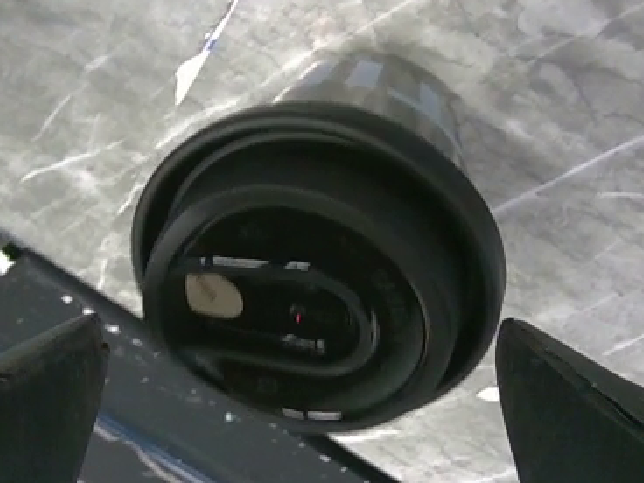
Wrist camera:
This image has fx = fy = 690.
* **closer: the surface at column 91, row 249 or the surface at column 585, row 475:** the surface at column 585, row 475
* **the surface at column 419, row 51 camera range:** 224 mm
* **direct distance the surface at column 419, row 51–the surface at column 63, row 252:** 177 mm
* **lens-to-surface at column 429, row 217 distance:** 142 mm
* **the surface at column 63, row 252 distance to camera:** 301 mm
